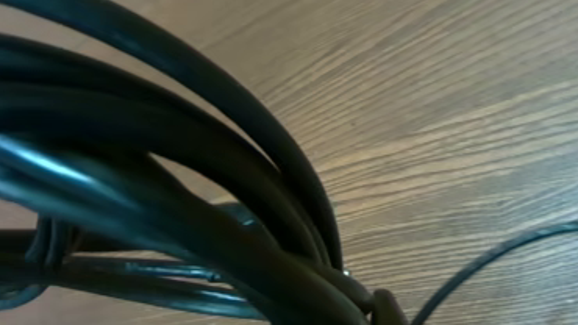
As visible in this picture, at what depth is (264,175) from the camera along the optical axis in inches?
3.20

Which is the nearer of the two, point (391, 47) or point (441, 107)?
point (441, 107)

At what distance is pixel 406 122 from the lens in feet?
1.306

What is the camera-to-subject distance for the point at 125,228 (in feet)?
0.230

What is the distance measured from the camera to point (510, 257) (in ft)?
1.021

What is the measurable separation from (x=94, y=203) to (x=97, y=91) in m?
0.015

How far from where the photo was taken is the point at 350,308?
8.2 cm

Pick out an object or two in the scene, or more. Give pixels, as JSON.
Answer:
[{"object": "cables", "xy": [144, 163]}]

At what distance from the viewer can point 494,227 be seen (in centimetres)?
32.4

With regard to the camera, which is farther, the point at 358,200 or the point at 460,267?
the point at 358,200

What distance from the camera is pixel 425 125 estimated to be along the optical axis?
0.385 metres

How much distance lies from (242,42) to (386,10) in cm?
19.4

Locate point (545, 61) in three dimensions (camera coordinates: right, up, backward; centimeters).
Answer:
(18.1, 7.1, -33.4)

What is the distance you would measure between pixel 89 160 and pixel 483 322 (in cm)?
30.0

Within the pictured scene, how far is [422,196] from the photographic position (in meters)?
0.367

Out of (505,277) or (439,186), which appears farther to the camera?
(439,186)

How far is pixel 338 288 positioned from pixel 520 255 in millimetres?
264

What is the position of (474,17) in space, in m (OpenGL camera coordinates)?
(0.149, 0.116, -0.387)
